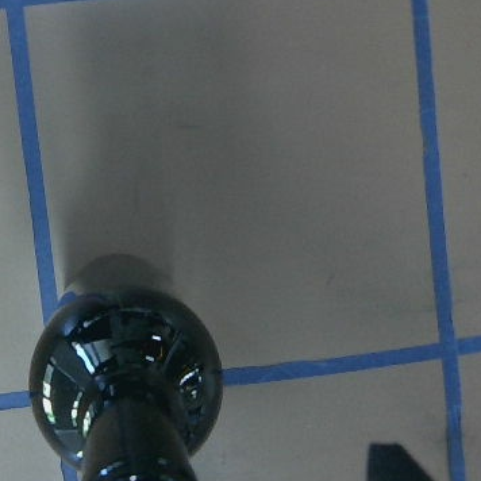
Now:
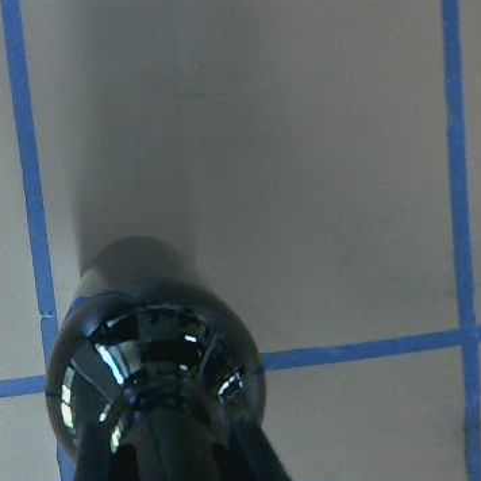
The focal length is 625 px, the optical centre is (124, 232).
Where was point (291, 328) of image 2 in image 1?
[280, 343]
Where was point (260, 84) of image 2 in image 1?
[248, 116]
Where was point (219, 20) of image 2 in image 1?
[210, 58]
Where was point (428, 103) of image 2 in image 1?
[405, 132]
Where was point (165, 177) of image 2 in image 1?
[162, 202]
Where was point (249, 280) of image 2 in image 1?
[241, 297]
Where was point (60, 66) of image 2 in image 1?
[64, 100]
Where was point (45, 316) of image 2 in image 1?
hidden
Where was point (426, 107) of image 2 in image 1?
[402, 136]
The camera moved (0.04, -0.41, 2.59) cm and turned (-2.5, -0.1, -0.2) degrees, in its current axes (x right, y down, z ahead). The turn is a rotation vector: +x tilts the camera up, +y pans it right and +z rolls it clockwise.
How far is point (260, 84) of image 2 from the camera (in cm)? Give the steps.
Match in image 1: (248, 116)
Lens distortion: small
With the camera's turn undone = (248, 116) rotated by (2.5, 0.1, 0.2) degrees = (251, 88)
Disparity in x = 251 - 260 = -9 px, too small to triangulate
Estimated depth: about 34.6 cm
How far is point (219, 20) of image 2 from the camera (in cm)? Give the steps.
Match in image 1: (210, 58)
Lens distortion: small
With the camera's turn undone = (210, 58) rotated by (2.5, 0.1, 0.2) degrees = (213, 28)
Disparity in y = 28 - 20 = 8 px, too small to triangulate
Estimated depth: about 34.1 cm
